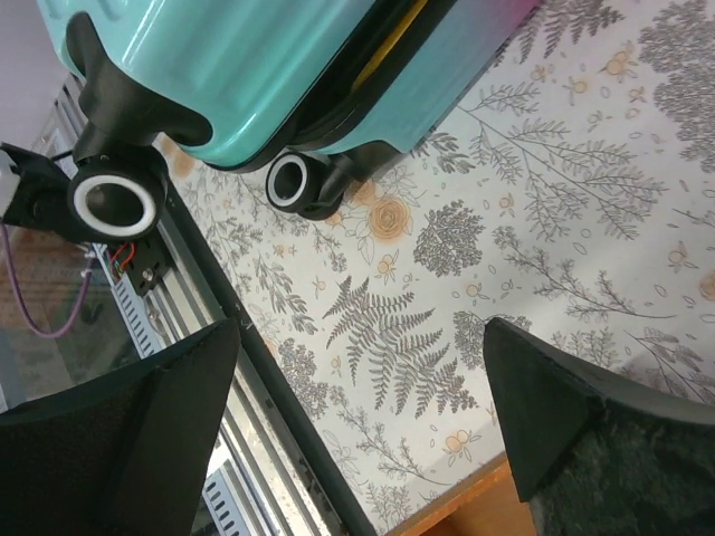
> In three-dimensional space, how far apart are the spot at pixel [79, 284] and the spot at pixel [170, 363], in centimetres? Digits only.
64.4
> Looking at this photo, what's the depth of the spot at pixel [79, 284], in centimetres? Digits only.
63.1
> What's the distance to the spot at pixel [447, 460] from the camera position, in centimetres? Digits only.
34.6
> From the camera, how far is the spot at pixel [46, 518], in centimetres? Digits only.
6.4
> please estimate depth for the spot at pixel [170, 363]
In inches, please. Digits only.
4.0
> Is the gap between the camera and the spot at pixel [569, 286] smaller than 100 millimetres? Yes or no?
no
